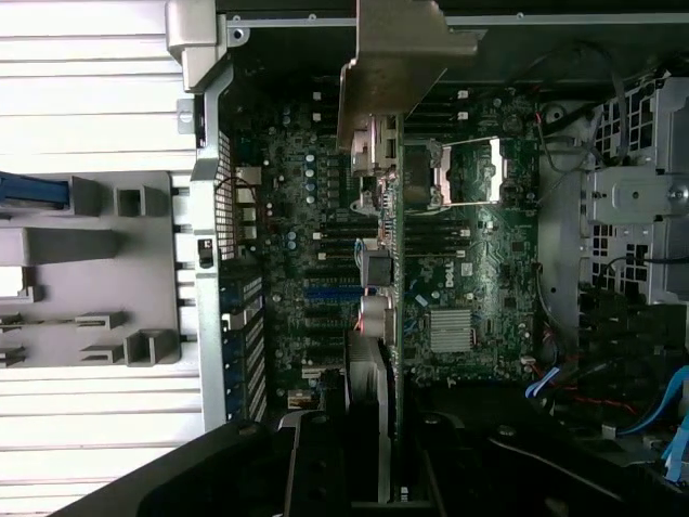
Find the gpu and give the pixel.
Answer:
(389, 270)

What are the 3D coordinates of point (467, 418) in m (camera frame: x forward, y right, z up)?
(0.362, 0.105, -0.137)

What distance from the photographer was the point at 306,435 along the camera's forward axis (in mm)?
99

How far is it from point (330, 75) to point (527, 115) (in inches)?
8.01

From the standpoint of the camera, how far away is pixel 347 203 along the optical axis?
1.439ft

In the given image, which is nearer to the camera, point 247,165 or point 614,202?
point 614,202

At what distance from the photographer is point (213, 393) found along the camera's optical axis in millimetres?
297

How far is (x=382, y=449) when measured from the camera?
0.374 feet

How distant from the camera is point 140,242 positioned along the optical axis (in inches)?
17.84

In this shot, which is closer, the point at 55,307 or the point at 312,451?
the point at 312,451

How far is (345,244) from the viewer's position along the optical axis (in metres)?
0.44

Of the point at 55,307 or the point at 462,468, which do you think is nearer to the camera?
the point at 462,468

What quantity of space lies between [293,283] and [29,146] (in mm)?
319

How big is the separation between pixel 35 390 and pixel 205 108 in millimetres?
391

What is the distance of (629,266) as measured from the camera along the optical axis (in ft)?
1.30

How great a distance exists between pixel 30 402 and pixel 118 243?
0.21 m

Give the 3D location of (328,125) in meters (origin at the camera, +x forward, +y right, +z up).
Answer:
(0.431, -0.016, 0.134)

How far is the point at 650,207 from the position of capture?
36.4cm
